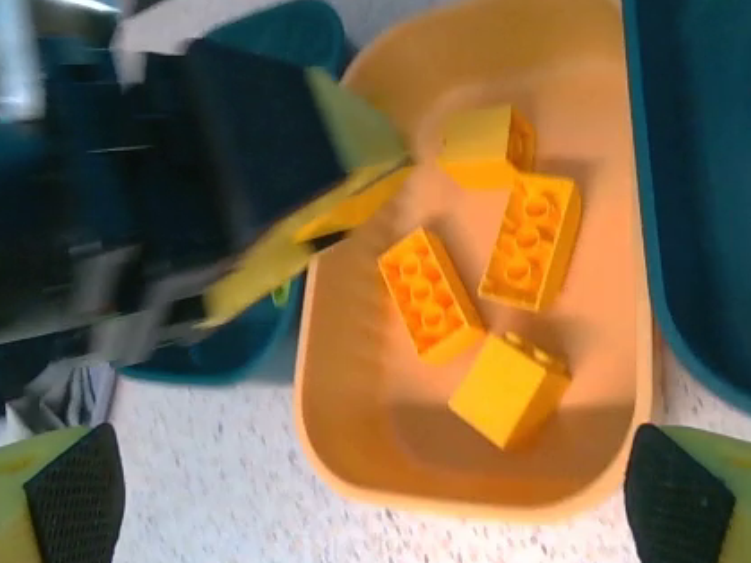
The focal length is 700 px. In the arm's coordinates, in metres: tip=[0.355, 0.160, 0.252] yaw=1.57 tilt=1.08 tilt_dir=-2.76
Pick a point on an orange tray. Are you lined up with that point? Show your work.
Orange tray: pixel (533, 43)
Spot straight below the gripper: (731, 536)
Error right in the picture ≈ -0.036 m
Error up in the picture ≈ 0.239 m
Picture right, in the arm's axes = (cos(yaw), sin(yaw)) = (cos(1.57), sin(1.57)) = (0.001, 1.000)
Picture up, in the arm's axes = (-sin(yaw), cos(yaw)) = (-1.000, 0.001)
Move = error right × picture right + error up × picture up = -0.036 × (0.001, 1.000) + 0.239 × (-1.000, 0.001) = (-0.239, -0.036) m
New position = tip + move = (0.355, 0.160) + (-0.239, -0.036) = (0.116, 0.124) m
Distance to move = √((-0.239)² + (-0.036)²) = 0.242 m
Lined up (within 0.02 m)? 0.242 ≥ 0.02, so no
